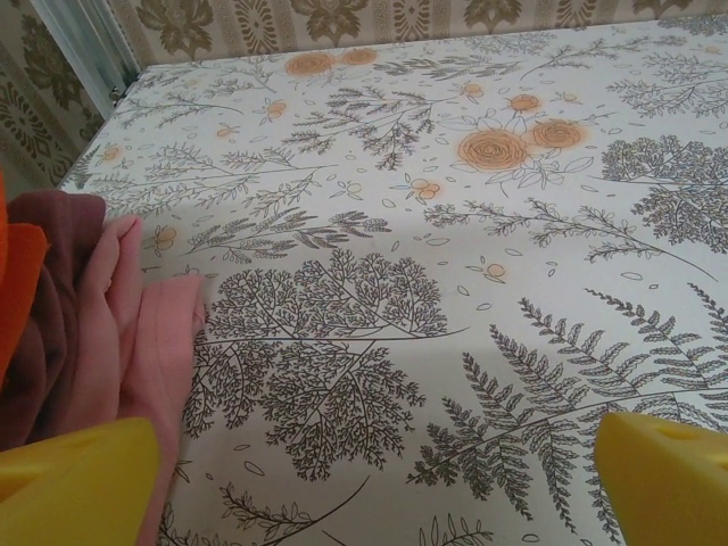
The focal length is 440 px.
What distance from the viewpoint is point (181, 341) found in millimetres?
179

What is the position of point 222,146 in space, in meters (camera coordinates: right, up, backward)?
(-0.097, 0.085, -0.294)

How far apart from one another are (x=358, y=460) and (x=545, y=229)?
0.140m

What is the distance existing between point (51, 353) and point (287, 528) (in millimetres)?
93

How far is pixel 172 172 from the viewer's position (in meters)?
0.281

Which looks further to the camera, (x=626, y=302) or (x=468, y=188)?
(x=468, y=188)

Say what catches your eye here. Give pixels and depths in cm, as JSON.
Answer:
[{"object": "dusty pink-maroon t-shirt", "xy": [102, 330], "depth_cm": 15.4}]

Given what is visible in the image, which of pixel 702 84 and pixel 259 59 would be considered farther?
pixel 259 59

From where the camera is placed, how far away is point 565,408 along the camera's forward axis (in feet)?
0.529

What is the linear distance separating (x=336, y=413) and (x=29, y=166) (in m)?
0.338

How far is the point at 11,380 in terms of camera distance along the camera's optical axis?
12.1cm

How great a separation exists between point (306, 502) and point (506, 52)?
33.3 cm

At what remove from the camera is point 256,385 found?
18.0cm

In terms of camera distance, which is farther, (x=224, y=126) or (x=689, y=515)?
(x=224, y=126)

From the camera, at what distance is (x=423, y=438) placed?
16.0 cm

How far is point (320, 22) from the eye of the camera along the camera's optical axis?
39.6 cm

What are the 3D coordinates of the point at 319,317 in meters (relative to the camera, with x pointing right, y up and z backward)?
(-0.022, -0.020, -0.198)

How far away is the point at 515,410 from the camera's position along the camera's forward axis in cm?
16.3
